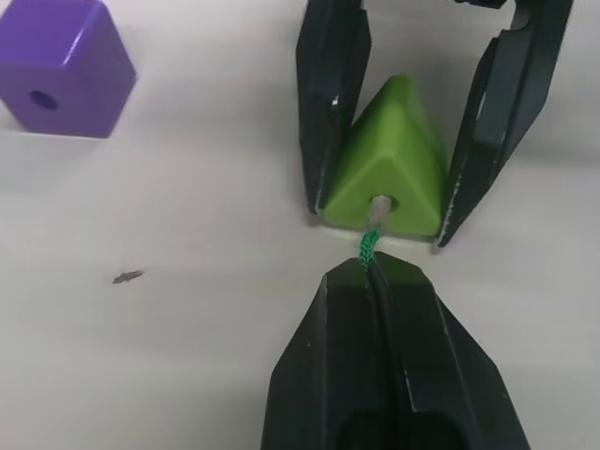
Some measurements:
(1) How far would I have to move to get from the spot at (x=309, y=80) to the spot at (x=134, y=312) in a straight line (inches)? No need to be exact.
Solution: 3 in
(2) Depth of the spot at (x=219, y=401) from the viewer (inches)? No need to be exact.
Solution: 4 in
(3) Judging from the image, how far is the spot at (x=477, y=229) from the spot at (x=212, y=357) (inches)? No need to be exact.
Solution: 3 in
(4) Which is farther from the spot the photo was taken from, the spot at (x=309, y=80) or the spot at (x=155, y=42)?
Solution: The spot at (x=155, y=42)
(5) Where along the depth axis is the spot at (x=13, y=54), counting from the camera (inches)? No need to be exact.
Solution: 5 in
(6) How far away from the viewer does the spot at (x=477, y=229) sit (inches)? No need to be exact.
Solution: 5 in
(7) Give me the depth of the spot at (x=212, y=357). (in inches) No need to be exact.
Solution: 4 in
